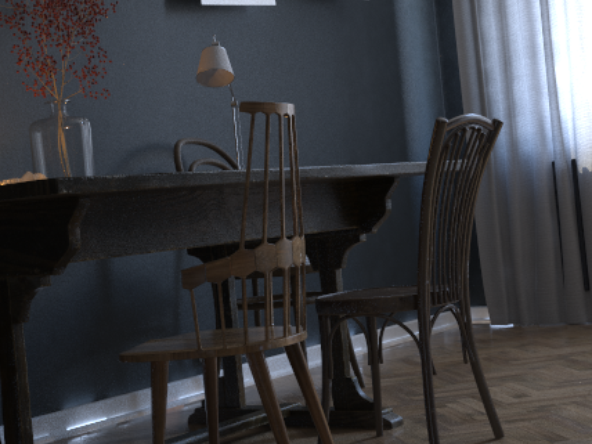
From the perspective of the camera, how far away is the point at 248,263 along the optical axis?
2.39 meters

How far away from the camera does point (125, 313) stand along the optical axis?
4090 mm

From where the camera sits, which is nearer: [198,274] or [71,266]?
[198,274]

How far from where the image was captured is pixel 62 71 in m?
3.60

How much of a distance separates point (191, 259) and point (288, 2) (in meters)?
1.26

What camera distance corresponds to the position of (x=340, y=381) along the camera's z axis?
11.5 ft

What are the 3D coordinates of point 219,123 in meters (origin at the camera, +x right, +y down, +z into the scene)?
(-0.29, -0.37, 4.58)

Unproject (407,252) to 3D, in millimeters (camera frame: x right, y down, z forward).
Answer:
(512, 139, 5655)

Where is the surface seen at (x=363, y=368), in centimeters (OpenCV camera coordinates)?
(26, 56, 473)

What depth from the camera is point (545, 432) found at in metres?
3.17

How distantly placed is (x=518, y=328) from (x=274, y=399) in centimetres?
335

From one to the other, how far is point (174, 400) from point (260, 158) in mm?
1063

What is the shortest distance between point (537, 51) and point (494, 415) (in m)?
2.84

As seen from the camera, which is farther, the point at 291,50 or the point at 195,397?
the point at 291,50

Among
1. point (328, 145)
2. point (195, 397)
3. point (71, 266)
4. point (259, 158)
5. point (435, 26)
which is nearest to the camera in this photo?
point (71, 266)

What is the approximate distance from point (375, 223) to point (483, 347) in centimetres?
177

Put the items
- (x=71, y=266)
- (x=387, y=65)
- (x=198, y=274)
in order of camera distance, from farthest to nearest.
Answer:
(x=387, y=65), (x=71, y=266), (x=198, y=274)

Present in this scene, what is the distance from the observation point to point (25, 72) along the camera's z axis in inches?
137

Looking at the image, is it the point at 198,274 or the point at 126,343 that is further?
the point at 126,343

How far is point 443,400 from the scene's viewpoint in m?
3.81

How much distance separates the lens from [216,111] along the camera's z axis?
4.57m

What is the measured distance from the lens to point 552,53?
5524mm

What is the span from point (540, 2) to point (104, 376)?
2.76 metres
